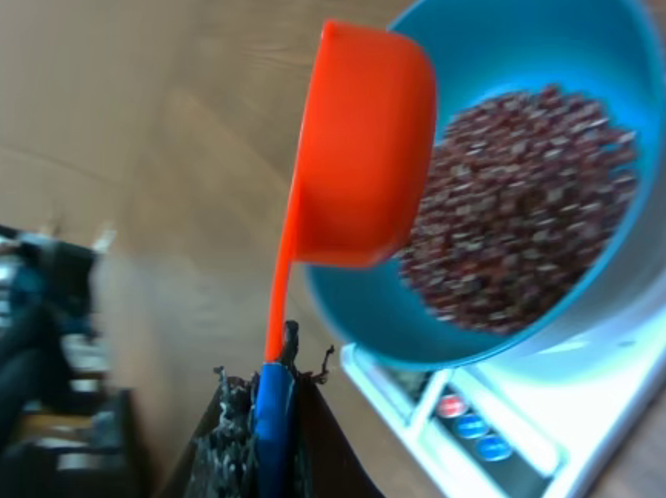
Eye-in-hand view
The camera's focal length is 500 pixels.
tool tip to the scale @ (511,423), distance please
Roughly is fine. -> approx. 18 cm
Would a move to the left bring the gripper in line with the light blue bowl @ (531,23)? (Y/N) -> N
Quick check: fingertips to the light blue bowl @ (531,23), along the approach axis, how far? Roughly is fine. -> approx. 16 cm
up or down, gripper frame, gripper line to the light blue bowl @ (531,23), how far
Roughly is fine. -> up 6 cm
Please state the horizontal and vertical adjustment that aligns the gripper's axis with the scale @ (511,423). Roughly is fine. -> right 10 cm, then down 11 cm
